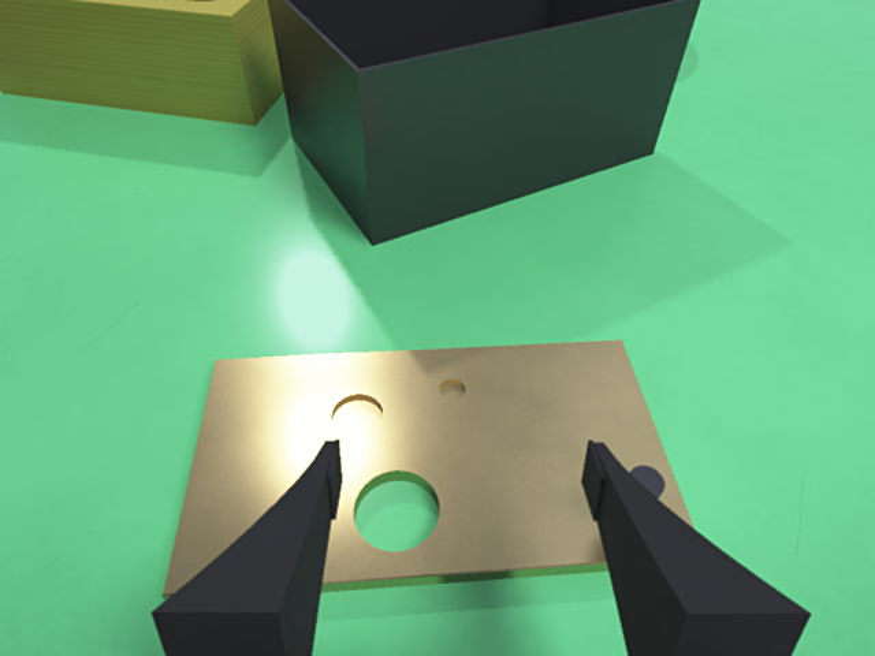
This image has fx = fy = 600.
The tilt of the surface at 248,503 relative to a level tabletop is 0 deg.
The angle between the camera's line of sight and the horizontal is 47 deg.
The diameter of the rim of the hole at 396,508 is 3.1cm.
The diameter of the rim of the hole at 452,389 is 1.1cm.
